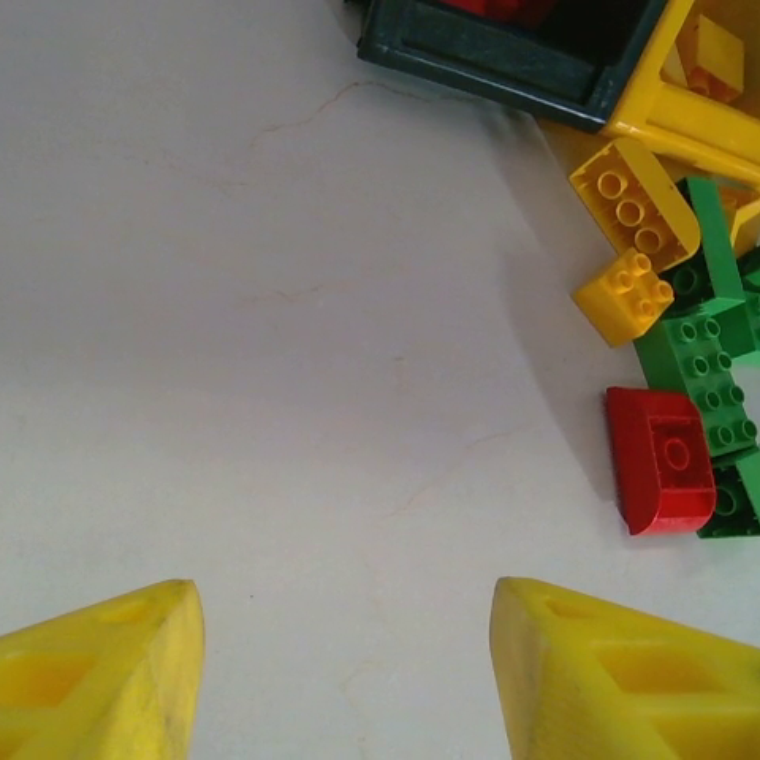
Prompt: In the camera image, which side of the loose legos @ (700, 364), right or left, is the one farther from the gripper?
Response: right

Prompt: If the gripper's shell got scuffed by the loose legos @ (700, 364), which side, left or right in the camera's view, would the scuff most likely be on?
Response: right

